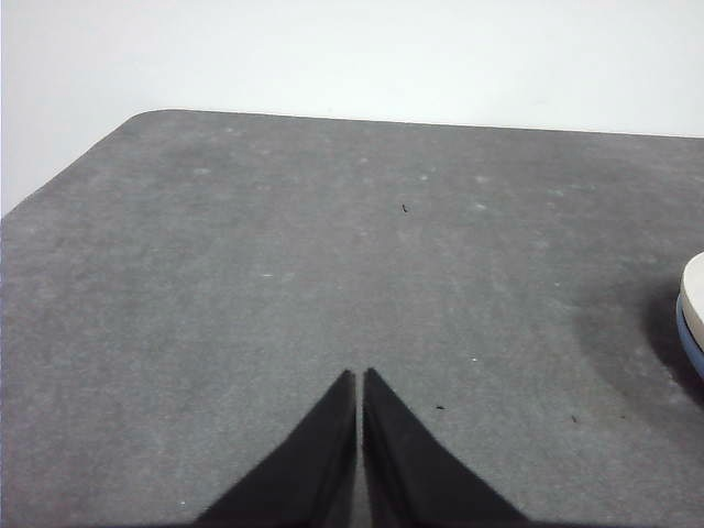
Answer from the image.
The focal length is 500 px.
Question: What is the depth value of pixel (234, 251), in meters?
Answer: About 0.395 m.

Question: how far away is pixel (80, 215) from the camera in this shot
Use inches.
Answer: About 16.9 in.

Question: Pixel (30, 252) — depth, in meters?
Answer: About 0.377 m.

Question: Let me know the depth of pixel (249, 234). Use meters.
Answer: About 0.418 m.

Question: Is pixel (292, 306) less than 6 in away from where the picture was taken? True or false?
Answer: False.

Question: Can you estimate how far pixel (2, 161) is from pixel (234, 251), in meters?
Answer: About 0.535 m.

